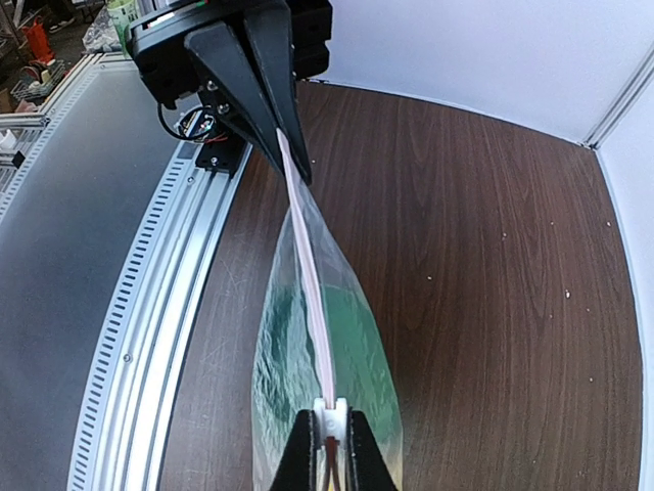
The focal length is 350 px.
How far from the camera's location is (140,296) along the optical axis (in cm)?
40.7

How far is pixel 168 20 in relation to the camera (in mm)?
119

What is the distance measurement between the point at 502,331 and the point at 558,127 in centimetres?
52.3

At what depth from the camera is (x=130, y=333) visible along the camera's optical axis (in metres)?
0.38

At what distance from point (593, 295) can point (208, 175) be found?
64.2 centimetres

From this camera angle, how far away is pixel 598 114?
1.896 ft

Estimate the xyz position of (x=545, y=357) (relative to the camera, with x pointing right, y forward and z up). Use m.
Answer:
(0.297, 0.403, -0.159)

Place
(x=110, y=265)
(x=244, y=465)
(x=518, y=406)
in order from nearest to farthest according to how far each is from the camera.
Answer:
(x=244, y=465), (x=518, y=406), (x=110, y=265)

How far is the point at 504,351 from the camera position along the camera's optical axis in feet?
1.33

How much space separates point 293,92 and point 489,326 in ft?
1.33

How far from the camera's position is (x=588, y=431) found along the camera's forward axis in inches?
13.87

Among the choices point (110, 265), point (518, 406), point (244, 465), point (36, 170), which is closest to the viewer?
point (244, 465)

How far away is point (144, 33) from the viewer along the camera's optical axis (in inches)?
4.63

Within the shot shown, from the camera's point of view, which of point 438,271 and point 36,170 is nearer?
point 438,271

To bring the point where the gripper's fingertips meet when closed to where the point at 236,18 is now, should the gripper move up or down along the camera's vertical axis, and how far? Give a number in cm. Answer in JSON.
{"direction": "up", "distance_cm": 15.2}

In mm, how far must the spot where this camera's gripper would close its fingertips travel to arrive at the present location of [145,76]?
161

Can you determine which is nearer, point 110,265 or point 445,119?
point 110,265

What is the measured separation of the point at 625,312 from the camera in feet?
1.44

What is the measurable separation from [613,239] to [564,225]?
13.1 cm

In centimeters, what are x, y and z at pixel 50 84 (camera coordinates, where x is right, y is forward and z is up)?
(-196.8, 168.4, 111.0)

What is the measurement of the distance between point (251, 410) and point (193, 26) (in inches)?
14.52

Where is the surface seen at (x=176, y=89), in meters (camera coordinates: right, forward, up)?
(-0.082, 0.157, 0.081)

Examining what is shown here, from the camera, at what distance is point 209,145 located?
514 mm

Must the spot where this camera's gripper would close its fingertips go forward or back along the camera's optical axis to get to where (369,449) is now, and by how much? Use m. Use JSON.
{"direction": "back", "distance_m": 0.022}

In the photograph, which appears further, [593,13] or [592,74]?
[592,74]

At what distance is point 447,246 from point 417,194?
9.1 centimetres

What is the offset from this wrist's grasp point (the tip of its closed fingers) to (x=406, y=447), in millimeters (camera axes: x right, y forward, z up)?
(84, 257, -182)
